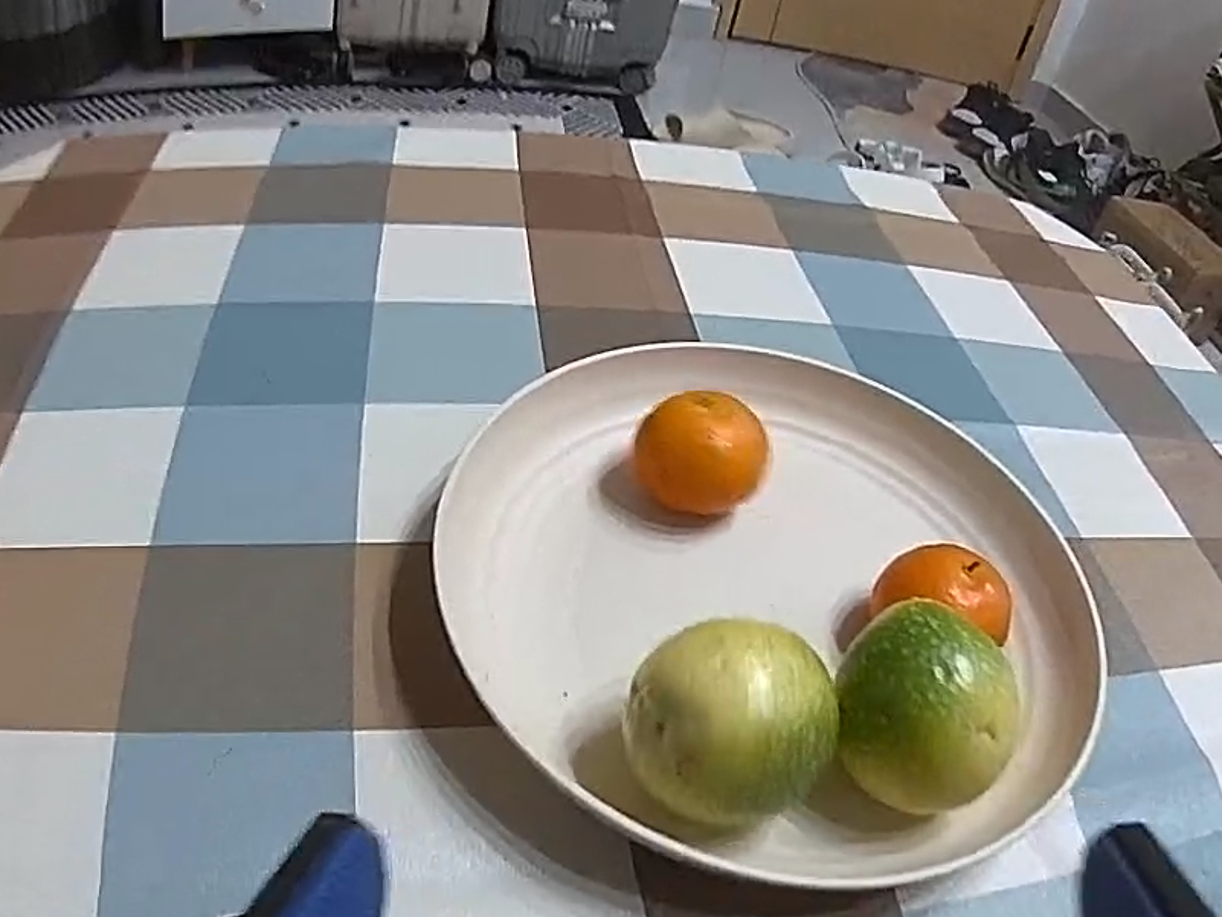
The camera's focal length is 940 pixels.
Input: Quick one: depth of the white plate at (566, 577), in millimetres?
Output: 268 millimetres.
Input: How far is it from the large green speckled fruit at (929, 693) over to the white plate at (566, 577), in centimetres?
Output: 11.1 centimetres.
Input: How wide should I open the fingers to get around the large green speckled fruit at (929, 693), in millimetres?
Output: 47 millimetres.
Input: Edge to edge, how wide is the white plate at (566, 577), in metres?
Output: 0.193 metres.
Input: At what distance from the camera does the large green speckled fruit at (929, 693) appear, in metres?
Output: 0.214 metres.
